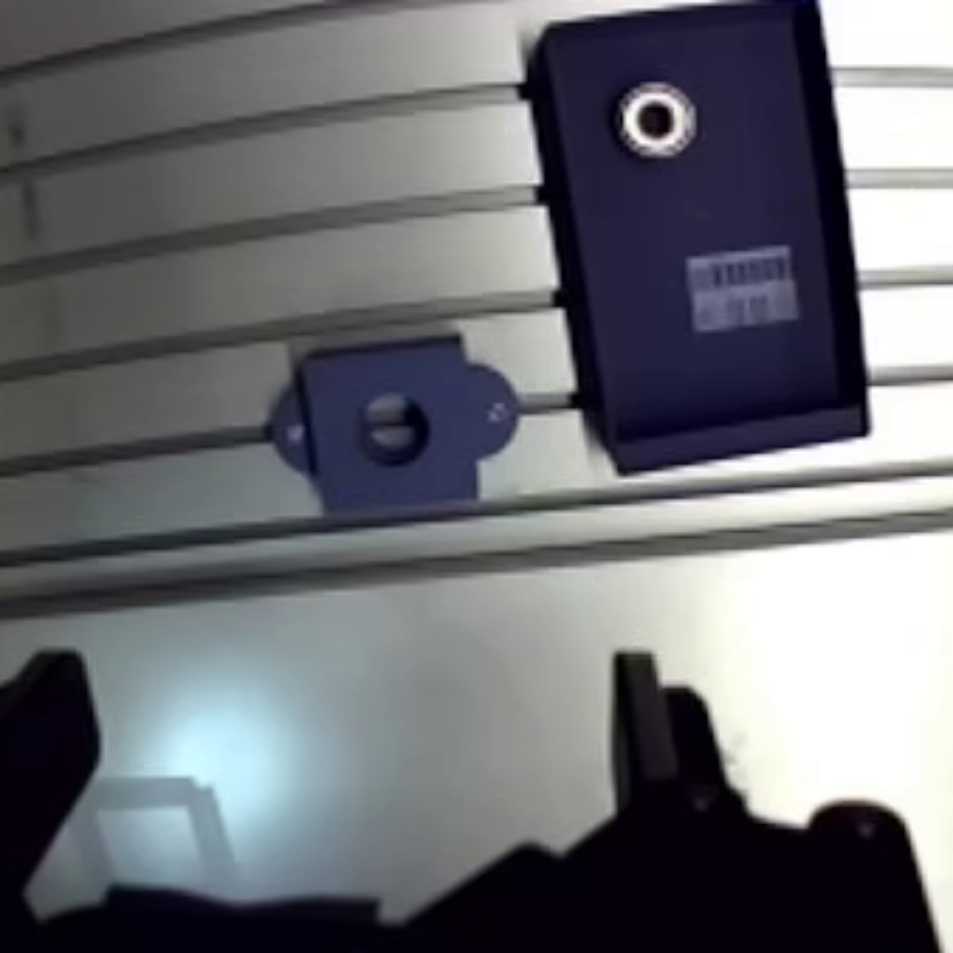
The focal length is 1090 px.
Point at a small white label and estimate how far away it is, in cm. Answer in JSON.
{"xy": [742, 286], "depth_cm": 49.3}
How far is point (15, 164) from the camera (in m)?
0.46
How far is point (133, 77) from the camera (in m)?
0.45
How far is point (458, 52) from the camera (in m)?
0.46
